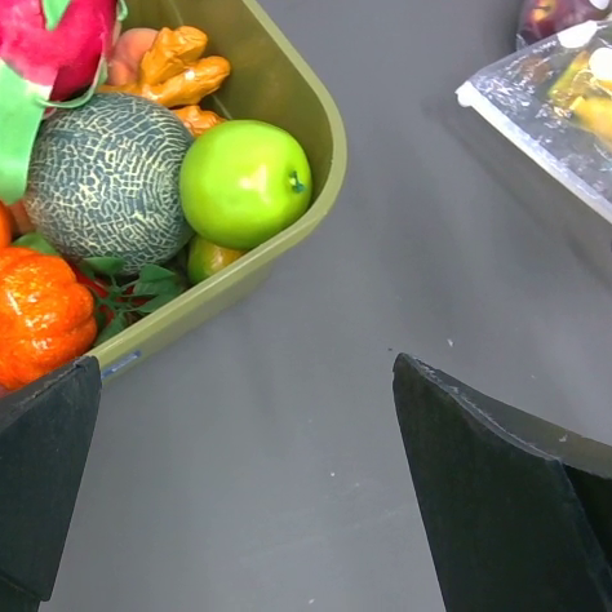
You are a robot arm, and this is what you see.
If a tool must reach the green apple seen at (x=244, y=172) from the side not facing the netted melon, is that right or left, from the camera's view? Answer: Right
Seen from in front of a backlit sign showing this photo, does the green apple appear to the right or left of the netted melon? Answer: Right
